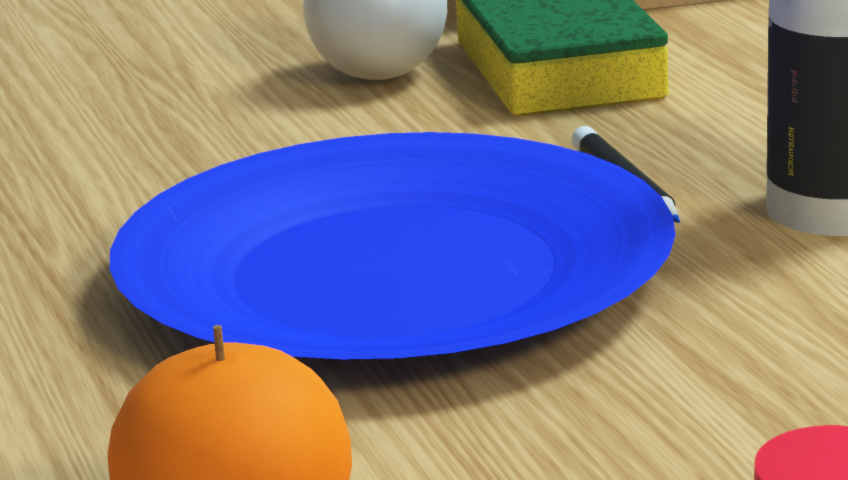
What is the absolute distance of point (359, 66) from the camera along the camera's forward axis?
1012 mm

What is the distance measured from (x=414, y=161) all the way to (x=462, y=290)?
109 mm

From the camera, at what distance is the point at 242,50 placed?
108.7cm

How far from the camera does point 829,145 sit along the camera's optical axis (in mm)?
831

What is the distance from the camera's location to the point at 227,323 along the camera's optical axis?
772 mm

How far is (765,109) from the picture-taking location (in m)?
0.974

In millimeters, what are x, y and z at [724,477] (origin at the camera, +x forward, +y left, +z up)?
(682, -92, -73)

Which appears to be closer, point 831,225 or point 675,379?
point 675,379

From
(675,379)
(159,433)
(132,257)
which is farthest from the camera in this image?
(132,257)

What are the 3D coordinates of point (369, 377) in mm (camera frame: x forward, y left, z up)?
(756, 19, -47)

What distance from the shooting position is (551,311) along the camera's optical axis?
767 mm

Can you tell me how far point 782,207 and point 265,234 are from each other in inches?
7.87

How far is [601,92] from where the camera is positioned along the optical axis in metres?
0.983

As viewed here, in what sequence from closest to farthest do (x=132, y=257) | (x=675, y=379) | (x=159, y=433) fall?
(x=159, y=433) → (x=675, y=379) → (x=132, y=257)

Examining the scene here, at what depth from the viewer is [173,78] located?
41.46 inches

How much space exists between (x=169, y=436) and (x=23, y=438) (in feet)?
0.437

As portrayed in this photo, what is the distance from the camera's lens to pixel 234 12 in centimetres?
114.4

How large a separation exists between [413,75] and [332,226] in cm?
18.9

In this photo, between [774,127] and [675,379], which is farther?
[774,127]

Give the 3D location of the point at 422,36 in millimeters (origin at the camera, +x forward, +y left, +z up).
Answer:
(1008, 1, 92)

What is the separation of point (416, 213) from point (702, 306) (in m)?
0.136

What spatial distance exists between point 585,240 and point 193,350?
233 mm

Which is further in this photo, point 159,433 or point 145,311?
point 145,311
